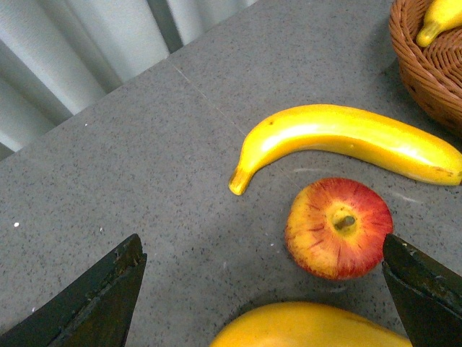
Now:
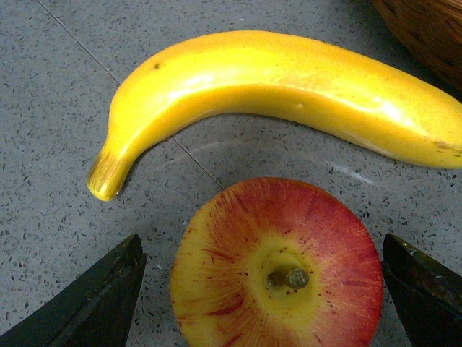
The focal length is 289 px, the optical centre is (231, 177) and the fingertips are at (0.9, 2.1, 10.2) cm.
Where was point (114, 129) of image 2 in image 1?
[245, 155]
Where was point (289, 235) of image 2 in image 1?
[346, 201]
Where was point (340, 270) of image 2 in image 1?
[370, 217]
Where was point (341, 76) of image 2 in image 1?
[376, 129]
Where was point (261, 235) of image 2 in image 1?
[332, 200]
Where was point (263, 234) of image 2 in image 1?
[333, 200]
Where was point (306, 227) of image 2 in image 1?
[354, 198]
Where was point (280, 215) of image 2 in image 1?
[341, 192]
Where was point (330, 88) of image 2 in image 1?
[370, 136]
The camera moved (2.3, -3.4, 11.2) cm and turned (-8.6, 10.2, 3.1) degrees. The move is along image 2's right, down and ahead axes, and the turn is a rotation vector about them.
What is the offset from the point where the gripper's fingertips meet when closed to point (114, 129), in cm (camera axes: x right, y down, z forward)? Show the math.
Same point in image 1: (245, 155)
Lens distortion: small
Without the rotation = (245, 155) rotated by (8.6, -10.2, -3.1) degrees = (191, 111)
Disparity in x = 191 - 114 = 77 px
Pixels from centre = 191 - 231 = -40 px
Depth = (focal length * move right - pixels from centre * move ahead) / disparity = (289 * 2.3 - (-40) * 11.2) / 77 = (664.7 - (-448)) / 77 = 1112.7 / 77 = 14.5 cm
Right of the camera = (x - centre x) * depth / focal length = (114 - 231) * 14.5 / 289 = -5.9 cm
Down from the camera = (y - centre y) * depth / focal length = (129 - 177) * 14.5 / 289 = -2.4 cm
Offset = (right, down, depth) - fingertips = (-5.9, -2.4, 14.5) - (0.9, 2.1, 10.2) = (-6.8, -4.5, 4.3) cm
If I closed now, would that point be between the fingertips? no
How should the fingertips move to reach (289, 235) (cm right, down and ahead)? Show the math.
Same point in image 1: (346, 201)
Lens distortion: small
Without the rotation = (346, 201) rotated by (8.6, -10.2, -3.1) degrees = (290, 153)
Disparity in y = 153 - 235 = -82 px
Pixels from centre = 153 - 177 = -24 px
Depth = (focal length * move down - pixels from centre * move ahead) / disparity = (289 * (-3.4) - (-24) * 11.2) / (-82) = (-982.6 - (-268.8)) / (-82) = -713.8 / (-82) = 8.7 cm
Right of the camera = (x - centre x) * depth / focal length = (289 - 231) * 8.7 / 289 = 1.7 cm
Down from the camera = (y - centre y) * depth / focal length = (235 - 177) * 8.7 / 289 = 1.7 cm
Offset = (right, down, depth) - fingertips = (1.7, 1.7, 8.7) - (0.9, 2.1, 10.2) = (0.8, -0.4, -1.5) cm
If I closed now, would that point be between the fingertips? maybe
